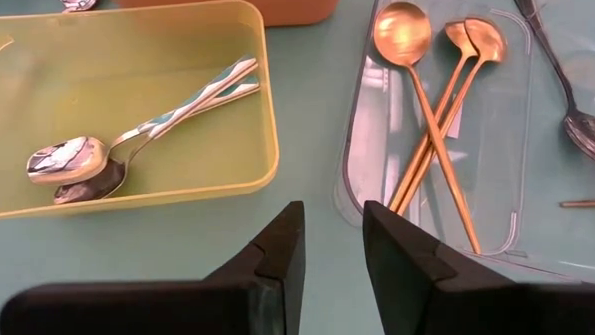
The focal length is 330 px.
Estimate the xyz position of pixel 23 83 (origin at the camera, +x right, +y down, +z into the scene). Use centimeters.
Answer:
(-19.1, -5.9, 22.6)

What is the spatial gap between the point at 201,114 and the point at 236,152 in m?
0.043

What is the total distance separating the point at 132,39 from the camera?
231 mm

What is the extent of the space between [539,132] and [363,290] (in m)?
0.198

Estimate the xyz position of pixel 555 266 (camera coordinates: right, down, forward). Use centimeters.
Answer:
(19.5, 7.5, 24.1)

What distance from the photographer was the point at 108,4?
272mm

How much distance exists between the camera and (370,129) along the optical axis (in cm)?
26.2

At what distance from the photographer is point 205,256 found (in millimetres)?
234

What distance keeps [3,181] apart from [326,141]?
0.695ft

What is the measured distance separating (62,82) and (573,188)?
1.358 ft

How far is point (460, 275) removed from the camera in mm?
61

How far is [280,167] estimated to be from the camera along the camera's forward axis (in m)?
0.252

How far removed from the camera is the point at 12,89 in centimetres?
21.7

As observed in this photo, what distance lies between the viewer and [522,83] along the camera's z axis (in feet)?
0.911

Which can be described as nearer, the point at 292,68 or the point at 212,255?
the point at 212,255

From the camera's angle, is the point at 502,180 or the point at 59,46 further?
the point at 502,180

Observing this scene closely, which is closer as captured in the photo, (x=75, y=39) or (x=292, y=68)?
(x=75, y=39)

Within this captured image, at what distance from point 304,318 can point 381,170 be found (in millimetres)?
123

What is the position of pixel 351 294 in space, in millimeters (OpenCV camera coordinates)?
(39, 91, 232)

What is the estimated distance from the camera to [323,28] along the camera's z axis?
0.283m

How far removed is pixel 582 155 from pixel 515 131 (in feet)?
0.190
